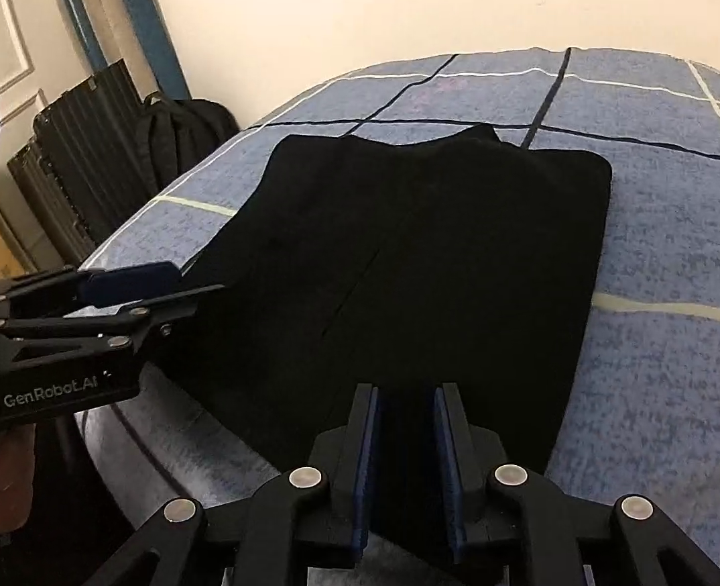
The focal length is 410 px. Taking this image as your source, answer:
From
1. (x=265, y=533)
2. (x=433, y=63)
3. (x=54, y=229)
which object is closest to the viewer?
(x=265, y=533)

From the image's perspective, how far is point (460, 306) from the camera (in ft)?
0.49

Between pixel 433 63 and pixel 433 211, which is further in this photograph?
pixel 433 63

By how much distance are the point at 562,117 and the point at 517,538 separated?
30.2 centimetres

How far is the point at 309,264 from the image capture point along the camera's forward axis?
19.6 centimetres

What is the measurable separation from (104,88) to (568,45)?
1.23 m

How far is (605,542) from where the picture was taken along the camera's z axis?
0.186 ft

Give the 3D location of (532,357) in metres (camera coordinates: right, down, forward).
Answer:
(0.057, 0.022, 0.128)

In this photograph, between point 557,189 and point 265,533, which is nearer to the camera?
point 265,533

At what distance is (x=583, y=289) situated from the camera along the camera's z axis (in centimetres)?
14.1

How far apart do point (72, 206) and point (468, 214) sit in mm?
1529

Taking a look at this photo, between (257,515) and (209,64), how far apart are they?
48.45 inches

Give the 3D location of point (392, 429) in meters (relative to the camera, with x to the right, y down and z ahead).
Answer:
(0.010, 0.044, 0.129)

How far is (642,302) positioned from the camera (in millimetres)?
140

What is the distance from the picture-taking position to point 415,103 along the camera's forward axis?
36.4cm

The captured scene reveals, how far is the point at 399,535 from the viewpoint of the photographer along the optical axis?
107 mm

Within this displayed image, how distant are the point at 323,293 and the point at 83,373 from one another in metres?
0.10

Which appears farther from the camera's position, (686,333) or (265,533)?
(686,333)

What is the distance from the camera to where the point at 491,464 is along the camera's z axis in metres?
0.08

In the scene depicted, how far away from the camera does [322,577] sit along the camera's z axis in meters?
0.10

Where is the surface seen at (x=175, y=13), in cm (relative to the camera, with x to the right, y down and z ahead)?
(-56.5, -80.5, 92.5)

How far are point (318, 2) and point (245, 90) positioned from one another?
14.89 inches

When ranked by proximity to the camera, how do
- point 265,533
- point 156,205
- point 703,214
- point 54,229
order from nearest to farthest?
point 265,533
point 703,214
point 156,205
point 54,229
